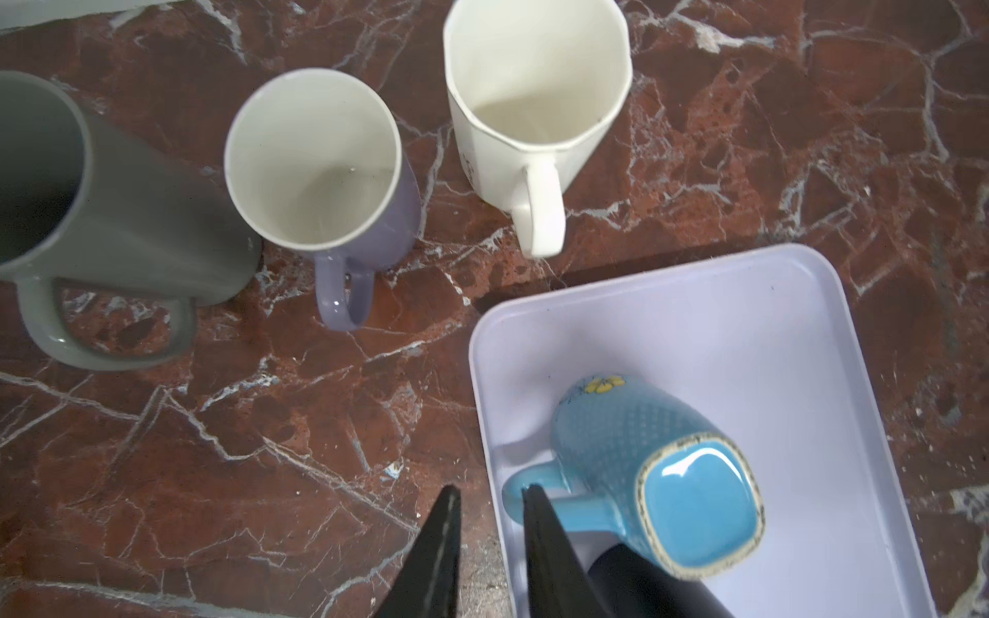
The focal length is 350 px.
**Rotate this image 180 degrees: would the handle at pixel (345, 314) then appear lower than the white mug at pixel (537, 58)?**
No

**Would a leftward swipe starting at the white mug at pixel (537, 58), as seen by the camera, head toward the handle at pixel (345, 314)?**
Yes

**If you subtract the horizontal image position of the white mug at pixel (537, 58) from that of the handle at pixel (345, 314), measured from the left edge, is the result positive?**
No

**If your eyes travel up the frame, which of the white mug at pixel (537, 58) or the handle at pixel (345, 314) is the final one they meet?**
The white mug

